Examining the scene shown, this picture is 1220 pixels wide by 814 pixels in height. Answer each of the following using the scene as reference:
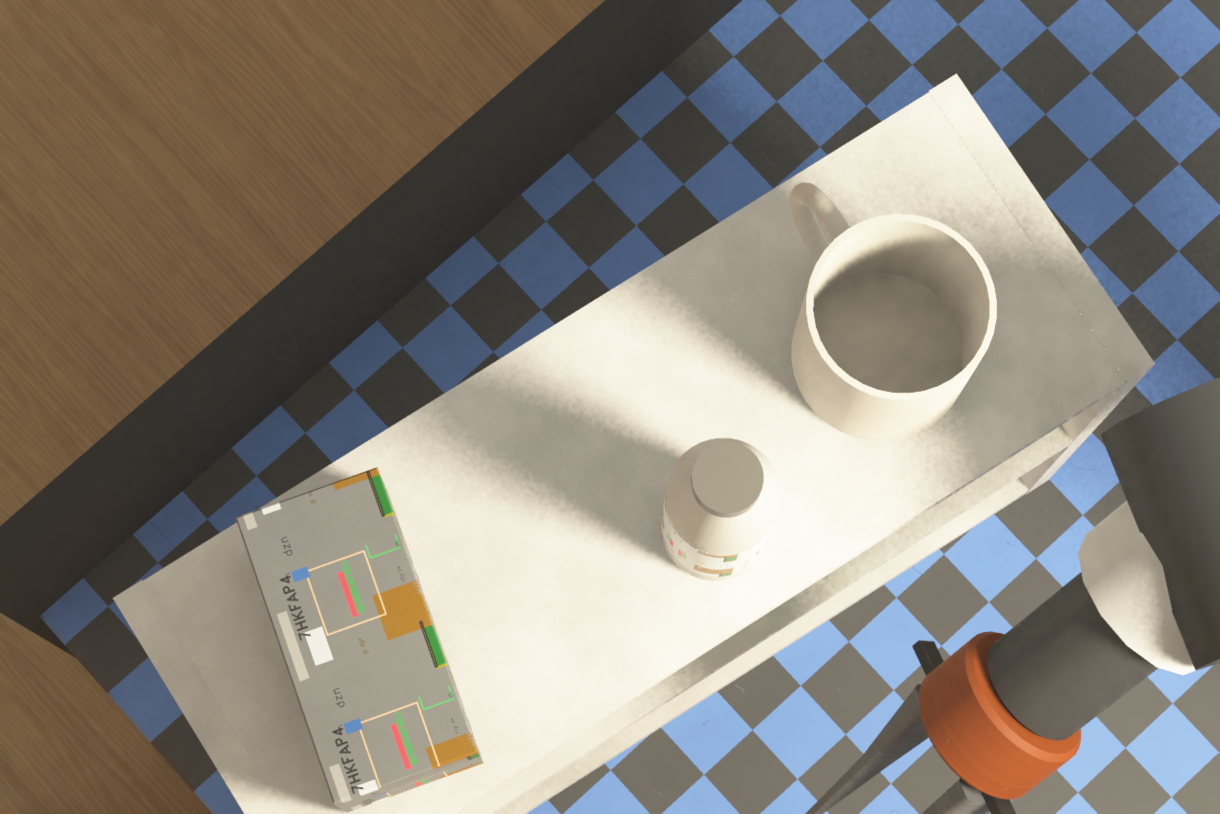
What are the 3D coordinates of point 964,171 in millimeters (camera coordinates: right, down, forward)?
(168, -112, 1416)

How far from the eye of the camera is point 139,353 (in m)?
2.431

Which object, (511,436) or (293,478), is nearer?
(511,436)

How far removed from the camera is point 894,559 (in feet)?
5.596

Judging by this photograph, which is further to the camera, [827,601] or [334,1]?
[334,1]

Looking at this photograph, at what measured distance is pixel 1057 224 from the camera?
4.628ft

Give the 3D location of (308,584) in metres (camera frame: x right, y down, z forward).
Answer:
(-0.132, 0.078, 1.306)

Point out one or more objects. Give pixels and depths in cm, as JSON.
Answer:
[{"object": "box", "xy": [358, 641], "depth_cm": 130.1}]

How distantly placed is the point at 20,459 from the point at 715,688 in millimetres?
908

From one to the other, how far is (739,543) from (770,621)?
0.267 metres

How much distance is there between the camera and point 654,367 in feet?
4.585

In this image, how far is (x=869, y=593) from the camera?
1.716 metres

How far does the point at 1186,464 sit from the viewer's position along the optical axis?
1251mm

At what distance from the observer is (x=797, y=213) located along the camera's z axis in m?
1.363

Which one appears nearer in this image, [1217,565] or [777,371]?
[1217,565]

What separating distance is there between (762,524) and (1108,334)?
22.6cm

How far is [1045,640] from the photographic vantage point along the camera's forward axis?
1330 millimetres

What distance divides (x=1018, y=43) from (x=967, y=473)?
469 millimetres
